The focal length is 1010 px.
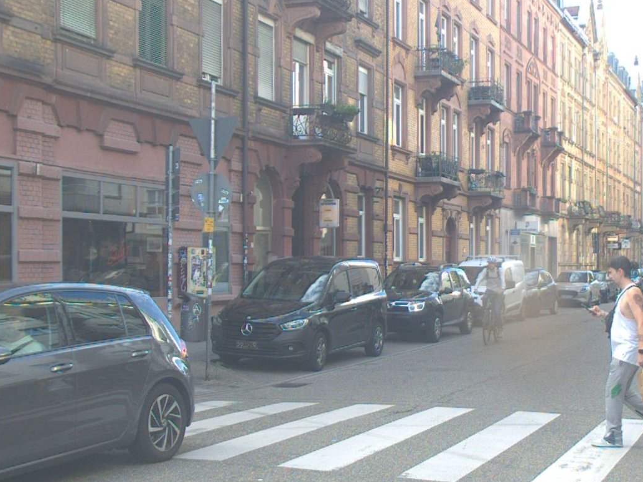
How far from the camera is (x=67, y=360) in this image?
7032 mm

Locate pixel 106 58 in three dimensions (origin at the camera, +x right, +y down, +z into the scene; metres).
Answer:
(-4.00, -3.26, 19.42)

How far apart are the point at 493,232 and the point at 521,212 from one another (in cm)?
394

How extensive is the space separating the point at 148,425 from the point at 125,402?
312 millimetres

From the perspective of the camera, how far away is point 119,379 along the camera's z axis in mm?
7629

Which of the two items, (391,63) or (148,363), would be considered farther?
(391,63)

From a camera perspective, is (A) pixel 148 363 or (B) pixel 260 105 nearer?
(A) pixel 148 363

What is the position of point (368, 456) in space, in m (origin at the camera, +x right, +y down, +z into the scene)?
(0.39, 1.71, 8.29)

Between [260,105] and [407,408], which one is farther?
[260,105]

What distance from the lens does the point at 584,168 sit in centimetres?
6616

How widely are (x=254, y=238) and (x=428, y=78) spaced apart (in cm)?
1313

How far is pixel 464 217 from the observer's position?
4068cm

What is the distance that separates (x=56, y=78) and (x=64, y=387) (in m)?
12.0

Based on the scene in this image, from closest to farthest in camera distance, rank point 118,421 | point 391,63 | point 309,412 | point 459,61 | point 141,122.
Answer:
point 118,421
point 309,412
point 141,122
point 391,63
point 459,61

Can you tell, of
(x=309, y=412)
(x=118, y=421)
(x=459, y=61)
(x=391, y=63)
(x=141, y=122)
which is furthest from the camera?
(x=459, y=61)

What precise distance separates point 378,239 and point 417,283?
8.69 m

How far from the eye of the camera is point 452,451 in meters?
8.69

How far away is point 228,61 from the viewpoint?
78.0ft

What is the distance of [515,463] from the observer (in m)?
8.09

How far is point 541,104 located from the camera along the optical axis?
54.1 m

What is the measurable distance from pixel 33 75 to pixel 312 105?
11.4 meters

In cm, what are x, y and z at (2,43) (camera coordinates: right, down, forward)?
(-511, -302, 1686)

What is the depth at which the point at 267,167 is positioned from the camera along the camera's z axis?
82.2ft
